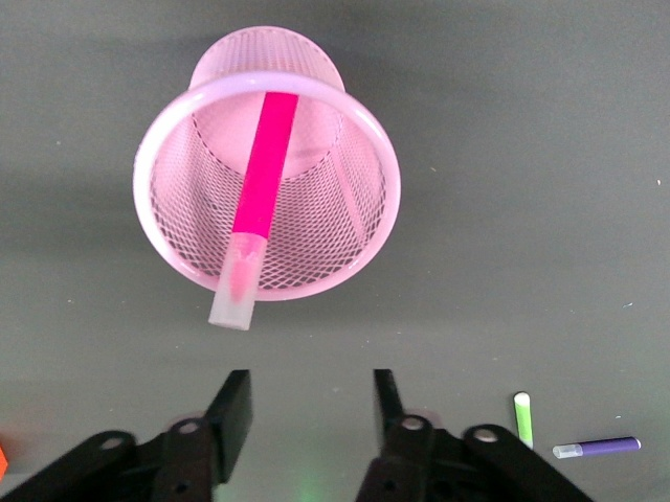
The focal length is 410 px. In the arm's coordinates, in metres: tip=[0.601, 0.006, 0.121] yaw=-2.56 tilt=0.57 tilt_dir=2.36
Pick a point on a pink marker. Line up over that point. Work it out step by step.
Pink marker: pixel (243, 264)
Spot straight below the gripper: (294, 237)
Offset right in the picture ≈ -0.019 m
Offset up in the picture ≈ 0.058 m (measured in the arm's xy plane; from this camera angle, the point appears below the landing spot)
Picture right, in the arm's axes = (cos(yaw), sin(yaw)) = (cos(-2.56), sin(-2.56)) = (-0.836, -0.549)
Picture up, in the arm's axes = (-sin(yaw), cos(yaw)) = (0.549, -0.836)
Move = offset right × picture right + offset up × picture up = -0.019 × (-0.836, -0.549) + 0.058 × (0.549, -0.836) = (0.048, -0.038) m
Target = tip + move = (0.601, 0.006) + (0.048, -0.038) = (0.649, -0.032) m
Length of the move = √(0.048² + (-0.038)²) = 0.061 m
Lined up before the move (within 0.02 m)? 0.061 ≥ 0.02, so no
